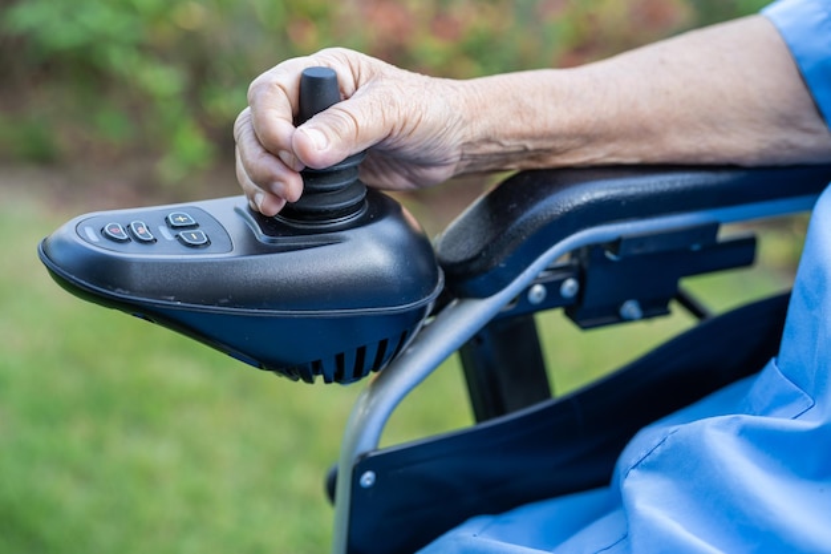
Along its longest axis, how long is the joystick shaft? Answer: 70 mm
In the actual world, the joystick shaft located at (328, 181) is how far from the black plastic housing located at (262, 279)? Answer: 55 mm
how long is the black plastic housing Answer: 174 mm
